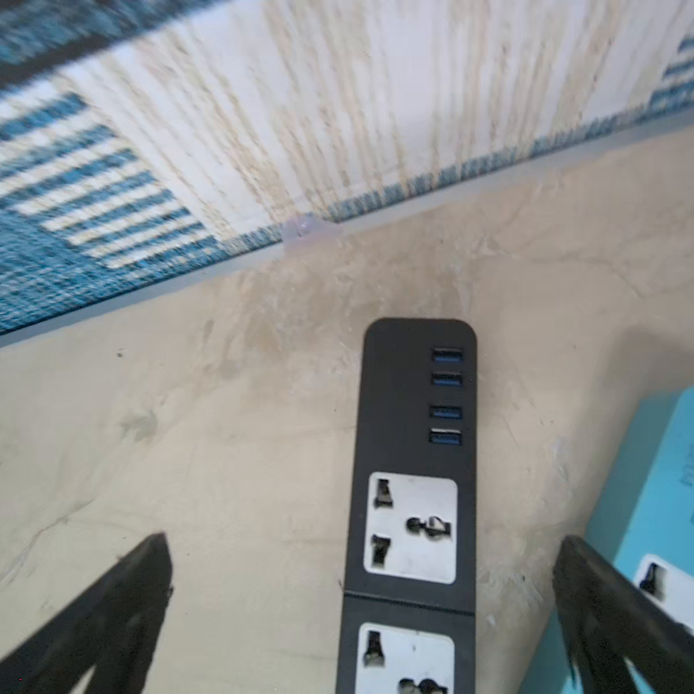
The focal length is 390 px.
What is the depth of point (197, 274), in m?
0.241
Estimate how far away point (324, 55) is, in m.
0.149
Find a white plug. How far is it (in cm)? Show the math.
Position in the image: (410, 543)
Opposite edges: (365, 524), (457, 531)
Size in the image = sqrt((457 - 365)^2 + (531 - 524)^2) = 92 px
Real size: about 3.6 cm
Distance = focal length * real size / size in the image = 390 * 3.6 / 92 = 15.3 cm
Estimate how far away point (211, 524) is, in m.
0.196
